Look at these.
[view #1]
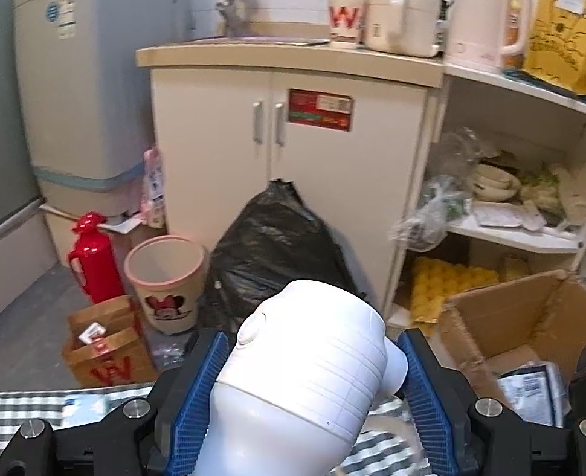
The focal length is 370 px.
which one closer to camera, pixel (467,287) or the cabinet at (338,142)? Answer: Out of pixel (467,287) and the cabinet at (338,142), closest to the camera is the cabinet at (338,142).
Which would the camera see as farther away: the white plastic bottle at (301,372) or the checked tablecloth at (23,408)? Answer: Comparing the checked tablecloth at (23,408) and the white plastic bottle at (301,372), the more distant object is the checked tablecloth.
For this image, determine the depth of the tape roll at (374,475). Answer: The depth of the tape roll at (374,475) is 294 millimetres.
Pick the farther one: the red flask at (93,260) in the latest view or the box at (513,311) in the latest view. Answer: Looking at the red flask at (93,260) in the latest view and the box at (513,311) in the latest view, the one further back is the red flask.
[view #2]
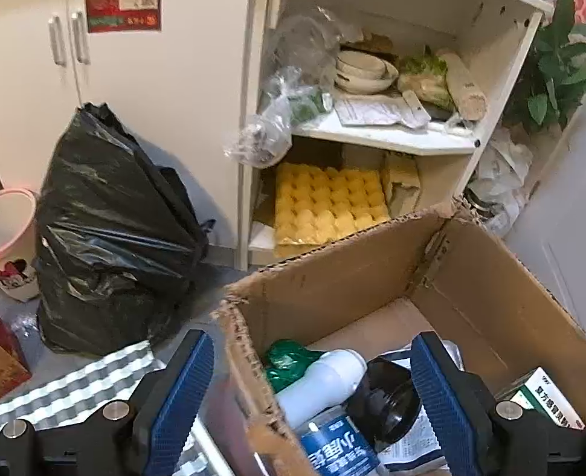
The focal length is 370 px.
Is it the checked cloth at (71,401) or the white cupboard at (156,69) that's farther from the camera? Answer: Looking at the checked cloth at (71,401) and the white cupboard at (156,69), the one further back is the white cupboard.
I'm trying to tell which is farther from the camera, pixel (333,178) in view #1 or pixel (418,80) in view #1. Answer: Measured from the camera, the farther of pixel (333,178) in view #1 and pixel (418,80) in view #1 is pixel (333,178) in view #1.
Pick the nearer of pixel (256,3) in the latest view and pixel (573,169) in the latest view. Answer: From the camera's viewpoint, the closer of pixel (256,3) in the latest view and pixel (573,169) in the latest view is pixel (256,3) in the latest view.
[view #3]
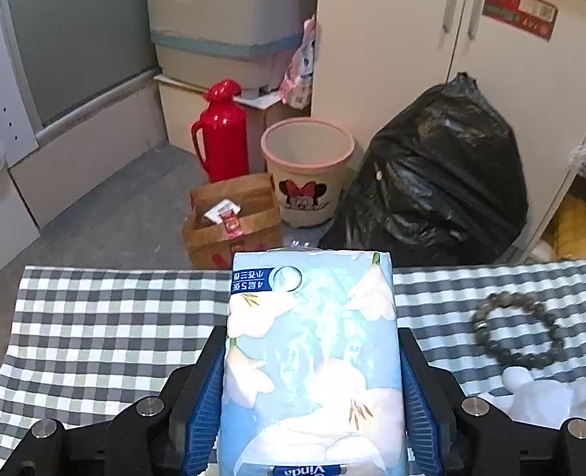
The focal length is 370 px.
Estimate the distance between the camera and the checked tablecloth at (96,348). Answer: Measured from the camera, the checked tablecloth at (96,348) is 234 millimetres away.
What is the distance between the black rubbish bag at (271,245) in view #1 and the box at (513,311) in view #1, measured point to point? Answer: The vector from the black rubbish bag at (271,245) in view #1 to the box at (513,311) in view #1 has a length of 554 millimetres.
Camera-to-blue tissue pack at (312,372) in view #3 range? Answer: The range from the camera to the blue tissue pack at (312,372) in view #3 is 98 millimetres.
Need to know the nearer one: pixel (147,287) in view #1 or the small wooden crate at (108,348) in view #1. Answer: Out of pixel (147,287) in view #1 and the small wooden crate at (108,348) in view #1, closest to the camera is the small wooden crate at (108,348) in view #1.
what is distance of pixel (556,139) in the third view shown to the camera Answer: The photo places pixel (556,139) in the third view shown at a depth of 638 millimetres.
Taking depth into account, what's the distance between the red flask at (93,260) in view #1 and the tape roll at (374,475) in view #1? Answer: The direct distance between the red flask at (93,260) in view #1 and the tape roll at (374,475) in view #1 works out to 955 millimetres.
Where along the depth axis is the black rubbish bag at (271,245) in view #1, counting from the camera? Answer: From the lens, the black rubbish bag at (271,245) in view #1 is about 850 millimetres away.
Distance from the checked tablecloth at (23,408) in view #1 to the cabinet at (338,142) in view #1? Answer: Taking depth into account, the cabinet at (338,142) in view #1 and the checked tablecloth at (23,408) in view #1 are 760 millimetres apart.
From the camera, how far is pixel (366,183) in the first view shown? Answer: The photo places pixel (366,183) in the first view shown at a depth of 832 millimetres.
